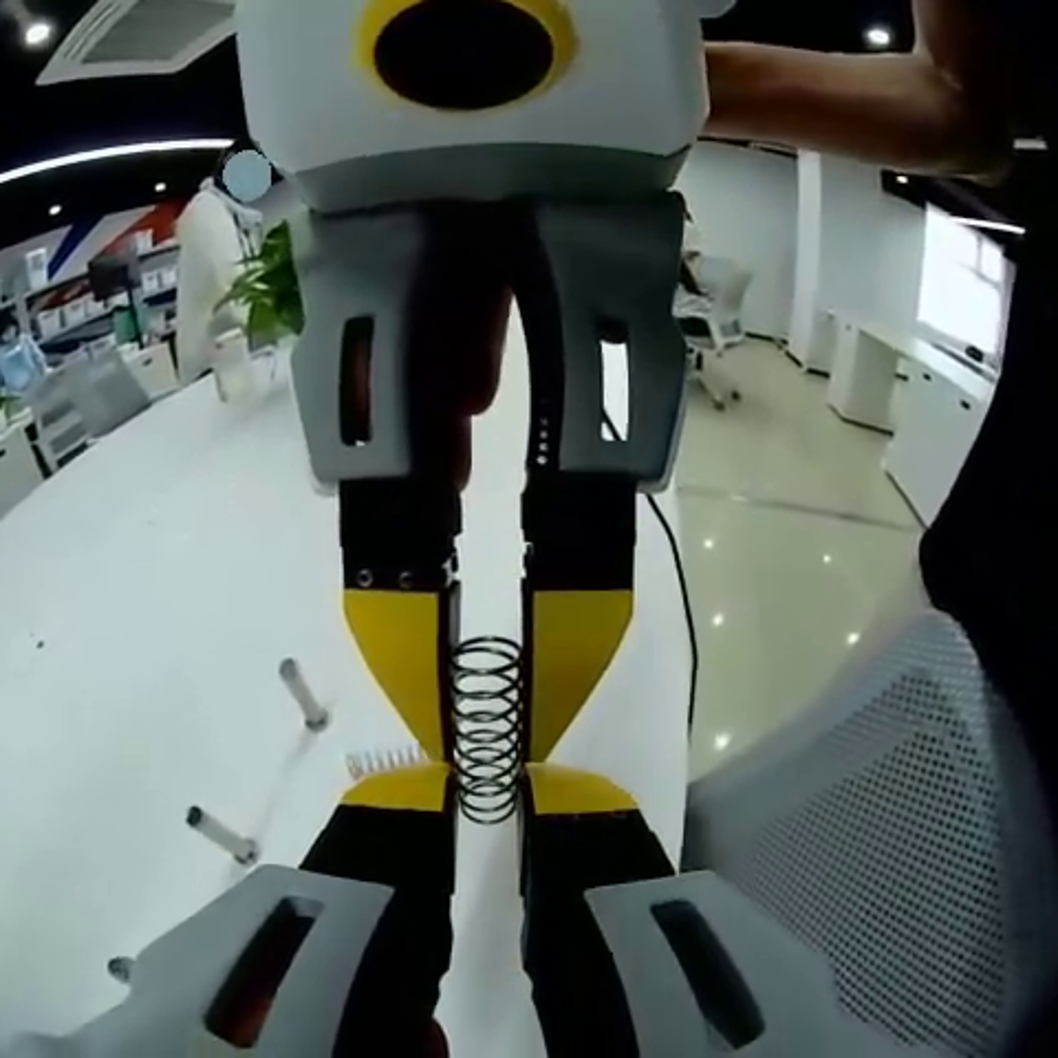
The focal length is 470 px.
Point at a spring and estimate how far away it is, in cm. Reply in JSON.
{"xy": [488, 719], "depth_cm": 10.3}
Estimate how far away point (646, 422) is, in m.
0.086
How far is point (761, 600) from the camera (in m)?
1.480
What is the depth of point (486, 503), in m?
0.462
